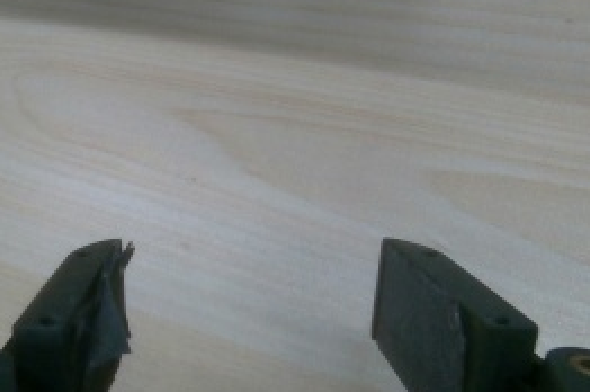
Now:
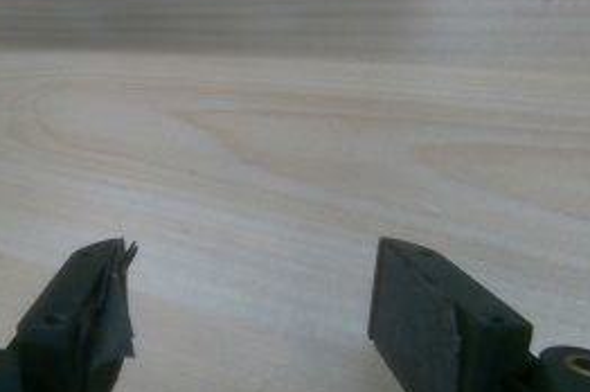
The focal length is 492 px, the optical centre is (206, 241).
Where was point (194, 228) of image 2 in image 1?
[193, 242]
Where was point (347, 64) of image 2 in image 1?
[359, 71]
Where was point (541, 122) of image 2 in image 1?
[554, 157]
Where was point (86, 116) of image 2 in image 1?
[73, 103]
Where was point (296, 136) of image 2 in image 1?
[302, 148]
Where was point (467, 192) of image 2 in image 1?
[476, 226]
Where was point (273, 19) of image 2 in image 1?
[281, 10]
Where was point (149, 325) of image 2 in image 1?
[145, 345]
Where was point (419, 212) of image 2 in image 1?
[428, 244]
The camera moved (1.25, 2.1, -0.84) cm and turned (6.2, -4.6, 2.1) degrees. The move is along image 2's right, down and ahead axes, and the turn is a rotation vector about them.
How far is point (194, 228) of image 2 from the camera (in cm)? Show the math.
In image 1: (193, 242)
Lens distortion: small
Corrected for the turn = (193, 242) rotated by (-6.2, 4.6, -2.1) degrees = (234, 295)
Disparity in y = 295 - 228 = 67 px
Pixels from centre = 295 - 241 = 54 px
Depth = (focal length · move down - pixels from centre · move ahead) / disparity = (492 · 2.1 - 54 · (-0.84)) / 67 = (1033.2 - (-45.36)) / 67 = 1078.56 / 67 = 16.1 cm
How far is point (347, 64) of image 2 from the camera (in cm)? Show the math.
In image 1: (359, 71)
Lens distortion: small
Corrected for the turn = (359, 71) rotated by (-6.2, 4.6, -2.1) degrees = (392, 119)
Disparity in y = 119 - 64 = 55 px
Pixels from centre = 119 - 241 = -122 px
Depth = (focal length · move down - pixels from centre · move ahead) / disparity = (492 · 2.1 - (-122) · (-0.84)) / 55 = (1033.2 - 102.48) / 55 = 930.72 / 55 = 16.9 cm
